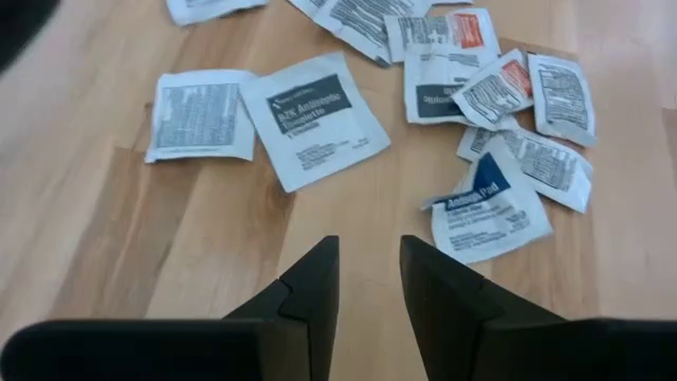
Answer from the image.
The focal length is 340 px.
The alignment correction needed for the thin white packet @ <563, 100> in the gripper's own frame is 10 centimeters to the right and 4 centimeters up.
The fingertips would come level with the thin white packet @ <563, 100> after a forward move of 8 centimeters.
